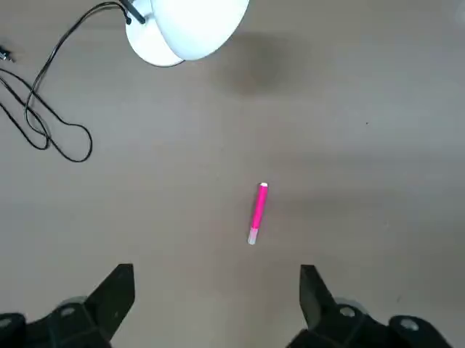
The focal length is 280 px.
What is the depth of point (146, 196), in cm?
58.6
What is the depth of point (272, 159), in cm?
57.8
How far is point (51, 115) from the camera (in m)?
0.563
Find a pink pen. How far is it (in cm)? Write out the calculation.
Position in the image: (257, 213)
Opposite edges: (251, 244), (264, 183)
Size in pixels = √((264 − 251)² + (244 − 183)²) = 62 px
True size ≈ 13.4 cm
Distance = focal length × true size ÷ size in pixels = 280 × 13.4 ÷ 62 = 60.5 cm
